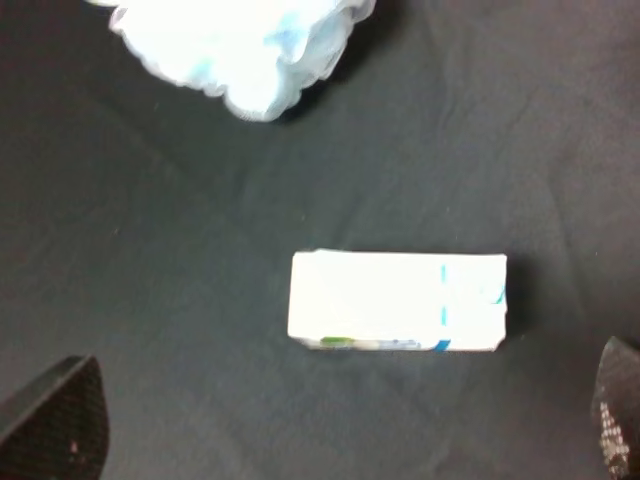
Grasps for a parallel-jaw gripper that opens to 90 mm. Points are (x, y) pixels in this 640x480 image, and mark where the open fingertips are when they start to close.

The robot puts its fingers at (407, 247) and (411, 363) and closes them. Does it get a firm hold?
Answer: Yes

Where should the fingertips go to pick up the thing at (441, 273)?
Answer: [[394, 367], [398, 245]]

